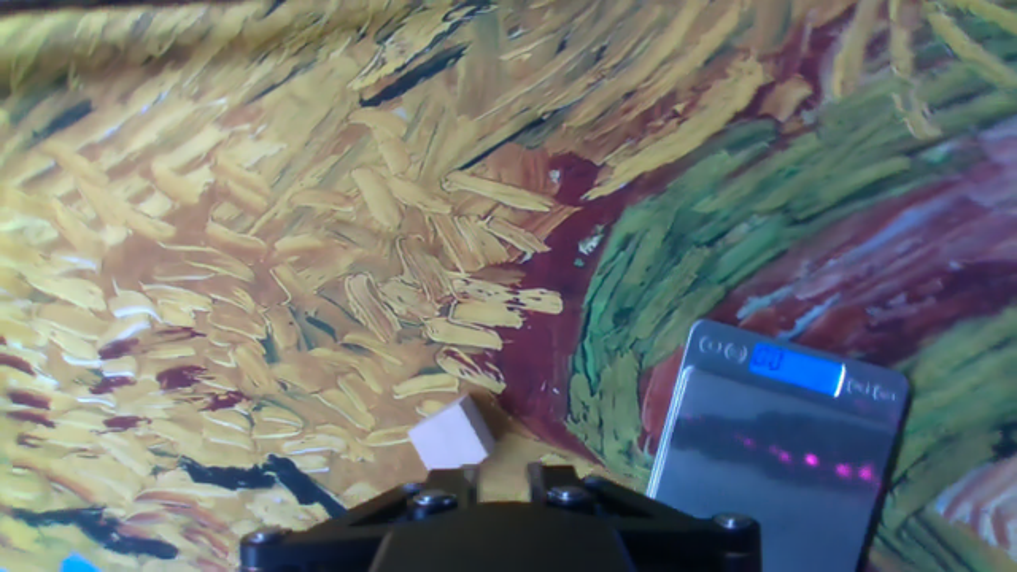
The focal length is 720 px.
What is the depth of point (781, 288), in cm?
36.0
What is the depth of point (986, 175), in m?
0.350
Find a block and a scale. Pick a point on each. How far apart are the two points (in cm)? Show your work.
Block: pixel (453, 442), depth: about 34.7 cm
Scale: pixel (785, 415), depth: about 34.8 cm
Offset across the image: about 16.1 cm
Depth offset = 34.8 - 34.7 = 0.1 cm
Straight-line distance = sqrt(offset across the image^2 + depth offset^2) = sqrt(16.1^2 + 0.1^2) = 16.1 cm
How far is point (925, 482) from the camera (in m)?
0.352
